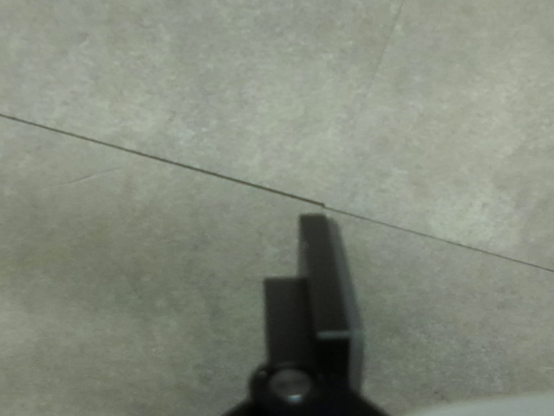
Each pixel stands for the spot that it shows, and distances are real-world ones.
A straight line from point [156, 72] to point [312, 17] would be 0.06 m long.
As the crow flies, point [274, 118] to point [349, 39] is 0.04 m.
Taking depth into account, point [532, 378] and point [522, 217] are 0.08 m apart.
